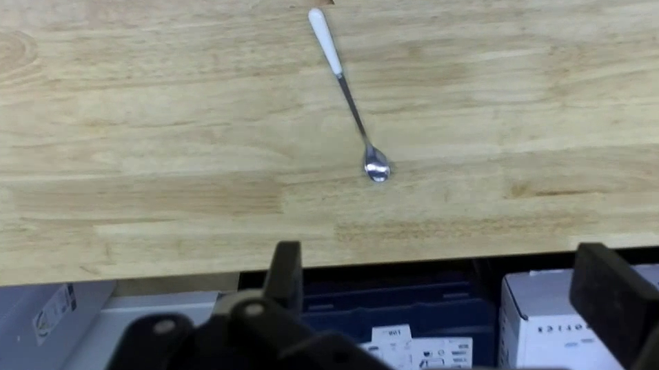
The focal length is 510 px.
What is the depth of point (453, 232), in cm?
55.3
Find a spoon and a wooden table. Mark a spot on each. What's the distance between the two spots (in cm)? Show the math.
Spoon: at (347, 95), depth ≈ 48.2 cm
Wooden table: at (109, 122), depth ≈ 49.7 cm
Difference across the image ≈ 23.5 cm
Depth difference = 49.7 − 48.2 = 1.5 cm
Distance = √(difference across the image² + depth difference²) = √(23.5² + 1.5²) = 23.5 cm
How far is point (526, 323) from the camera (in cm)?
78.6
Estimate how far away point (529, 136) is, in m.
0.503
